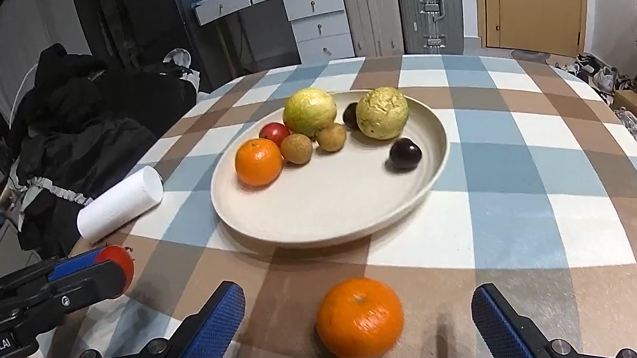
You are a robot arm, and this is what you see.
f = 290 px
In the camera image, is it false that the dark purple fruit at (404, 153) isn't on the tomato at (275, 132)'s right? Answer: yes
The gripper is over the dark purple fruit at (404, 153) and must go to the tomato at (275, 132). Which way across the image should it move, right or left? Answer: left
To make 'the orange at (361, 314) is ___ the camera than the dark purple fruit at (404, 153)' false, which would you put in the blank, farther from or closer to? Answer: farther from
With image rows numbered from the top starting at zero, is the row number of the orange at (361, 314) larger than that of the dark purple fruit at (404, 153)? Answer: yes
